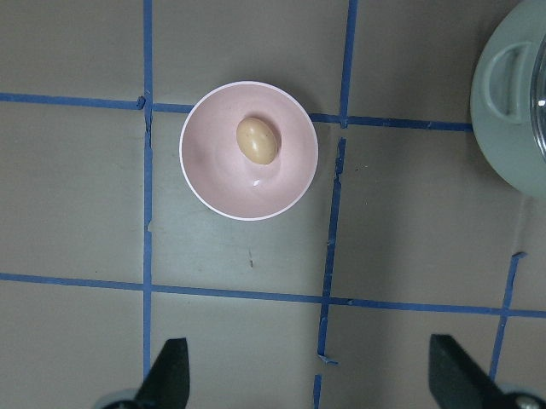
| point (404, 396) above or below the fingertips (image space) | below |
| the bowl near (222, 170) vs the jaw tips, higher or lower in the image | higher |
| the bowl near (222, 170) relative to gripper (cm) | left: 7.8, up: 6.6, forward: 33.2 |
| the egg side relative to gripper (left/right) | left |
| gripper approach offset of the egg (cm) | 29.6 |
